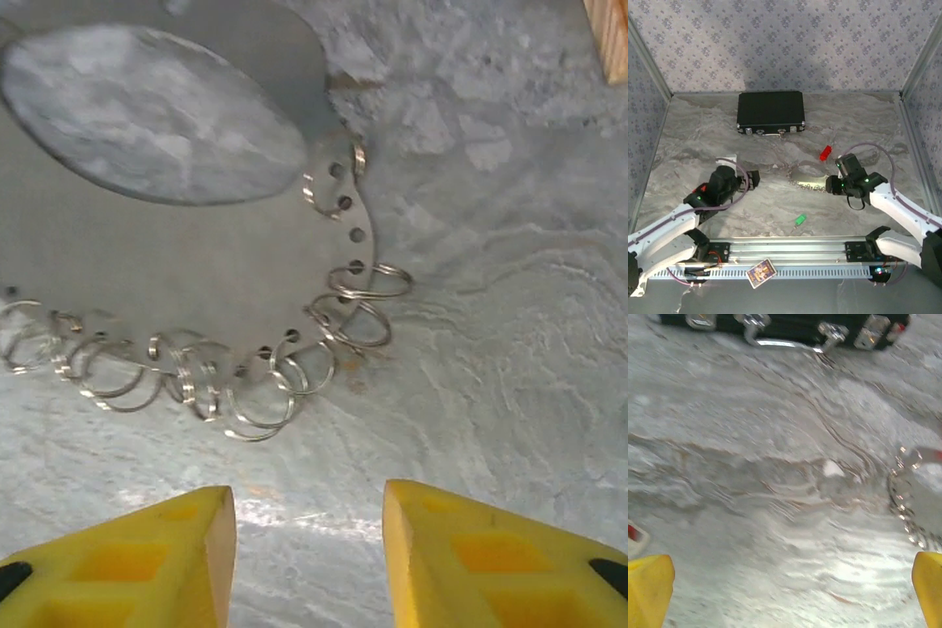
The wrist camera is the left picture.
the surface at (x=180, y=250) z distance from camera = 16cm
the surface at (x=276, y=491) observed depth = 16cm
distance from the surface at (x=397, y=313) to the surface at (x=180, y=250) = 7cm
